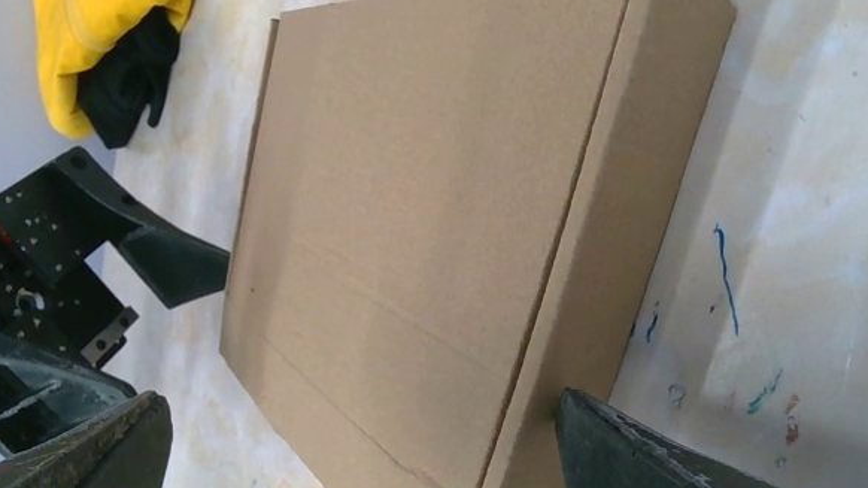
Projected onto the approach axis, the distance from the fingertips to the box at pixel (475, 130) comes to 59 mm.
In the photo, the box is found to the right of the gripper.
